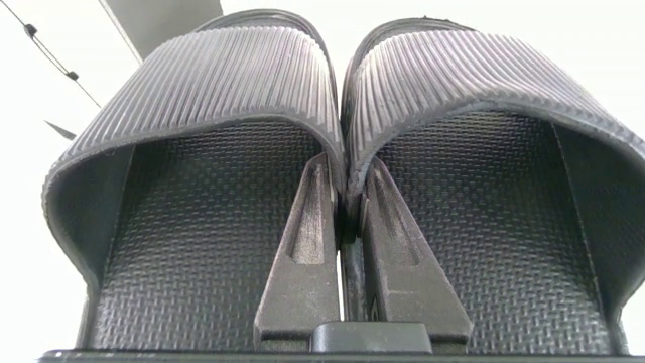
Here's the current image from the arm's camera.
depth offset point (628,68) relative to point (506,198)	0.18 m
